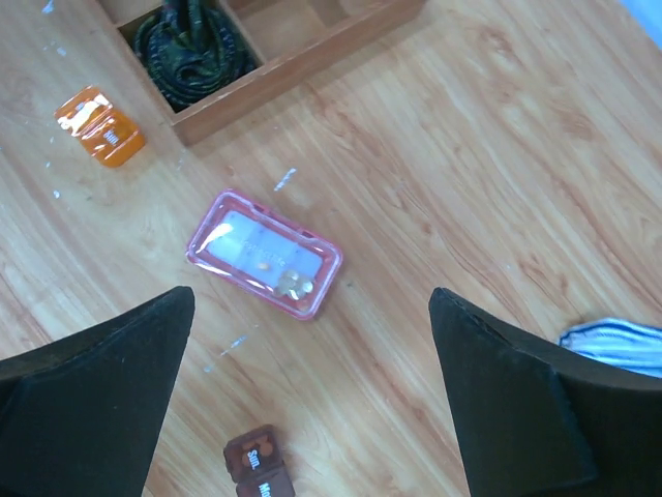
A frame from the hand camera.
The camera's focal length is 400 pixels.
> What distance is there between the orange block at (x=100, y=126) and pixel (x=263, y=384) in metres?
0.243 metres.
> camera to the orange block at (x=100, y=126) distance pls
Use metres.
0.315 metres.
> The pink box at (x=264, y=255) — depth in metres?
0.335 metres.
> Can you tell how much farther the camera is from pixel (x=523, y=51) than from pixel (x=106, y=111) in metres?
0.087 metres.
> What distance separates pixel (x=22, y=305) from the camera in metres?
0.311 metres.
